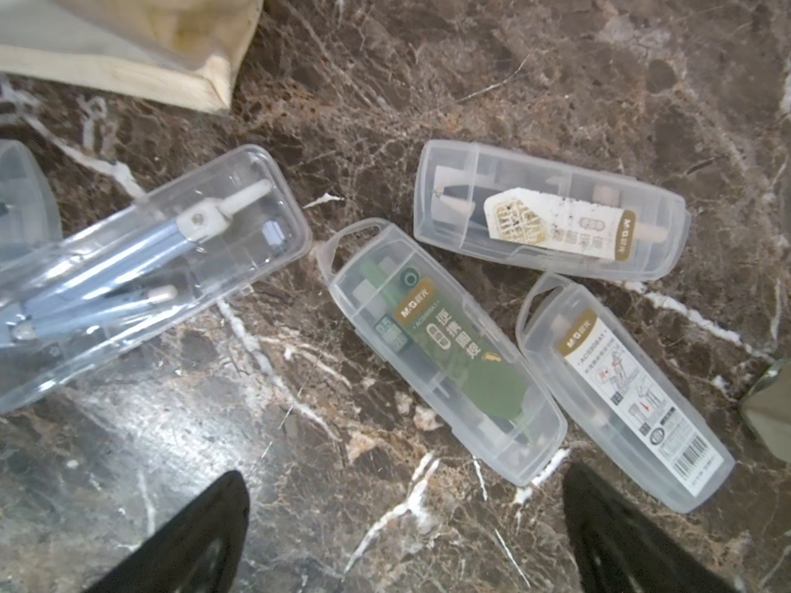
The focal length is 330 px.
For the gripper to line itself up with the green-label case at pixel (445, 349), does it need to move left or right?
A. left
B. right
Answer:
B. right
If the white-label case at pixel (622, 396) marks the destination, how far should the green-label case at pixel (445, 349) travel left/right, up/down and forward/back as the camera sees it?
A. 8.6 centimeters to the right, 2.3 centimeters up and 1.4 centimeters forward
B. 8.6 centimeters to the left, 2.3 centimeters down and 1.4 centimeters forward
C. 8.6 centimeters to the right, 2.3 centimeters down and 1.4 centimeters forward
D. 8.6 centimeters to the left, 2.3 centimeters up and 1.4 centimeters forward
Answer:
C. 8.6 centimeters to the right, 2.3 centimeters down and 1.4 centimeters forward
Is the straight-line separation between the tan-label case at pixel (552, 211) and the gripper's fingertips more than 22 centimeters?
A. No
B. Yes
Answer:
A. No
